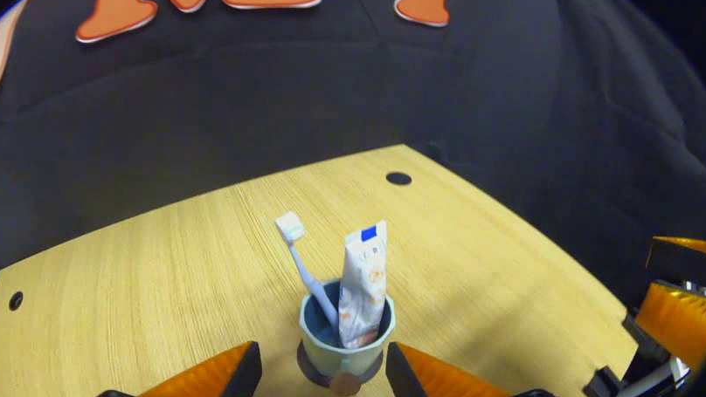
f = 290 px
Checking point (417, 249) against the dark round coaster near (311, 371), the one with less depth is the dark round coaster near (311, 371).
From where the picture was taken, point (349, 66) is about 0.476 m away.
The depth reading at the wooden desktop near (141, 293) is 0.294 m.
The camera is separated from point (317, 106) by 0.501 m.
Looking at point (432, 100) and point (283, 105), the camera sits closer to point (283, 105).
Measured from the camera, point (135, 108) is 0.314 m away.
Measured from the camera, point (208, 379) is 0.089 m away.
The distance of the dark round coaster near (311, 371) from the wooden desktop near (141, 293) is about 0.273 m.
